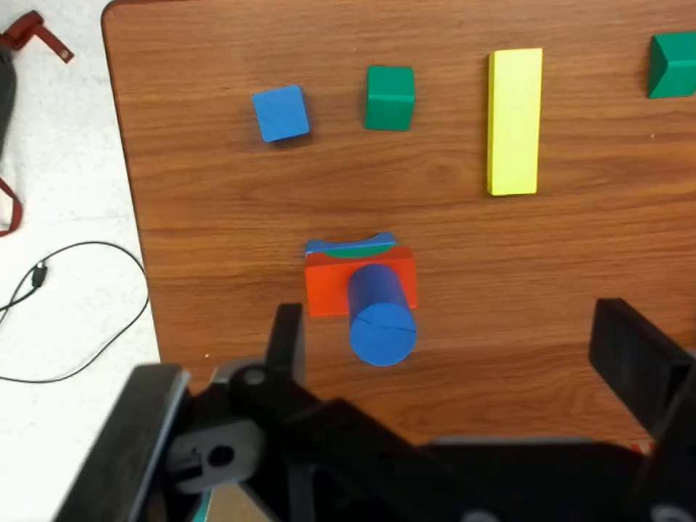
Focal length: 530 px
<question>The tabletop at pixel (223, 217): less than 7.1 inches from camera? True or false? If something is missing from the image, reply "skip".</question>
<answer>false</answer>
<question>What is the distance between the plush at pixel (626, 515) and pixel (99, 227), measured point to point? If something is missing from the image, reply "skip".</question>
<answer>skip</answer>
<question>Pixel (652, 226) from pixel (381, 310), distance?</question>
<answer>approx. 9.7 inches</answer>
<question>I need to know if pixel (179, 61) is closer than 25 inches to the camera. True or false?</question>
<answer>true</answer>
